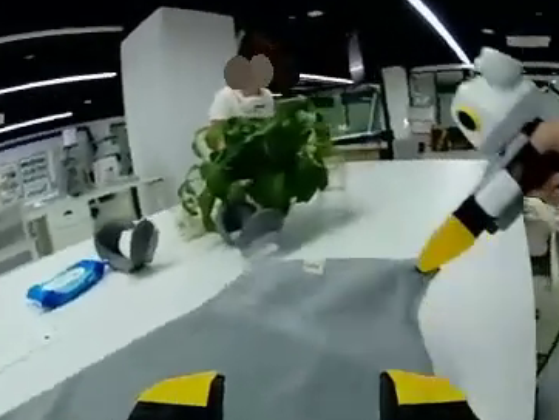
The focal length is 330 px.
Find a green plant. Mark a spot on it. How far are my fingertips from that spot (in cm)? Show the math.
Where the fingertips would meet: pixel (307, 351), depth ≈ 12.4 cm
Green plant: pixel (266, 162), depth ≈ 65.4 cm
Forward = object depth − fingertip depth = 65.4 − 12.4 = 53.0 cm
Right of the fingertips ≈ -9.3 cm
Down from the fingertips ≈ -17.8 cm
Total distance = √(forward² + right² + down²) = √(53.0² + (-9.3)² + (-17.8)²) = 56.7 cm
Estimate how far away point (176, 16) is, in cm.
284.3
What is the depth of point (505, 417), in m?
0.19
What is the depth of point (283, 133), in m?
0.67
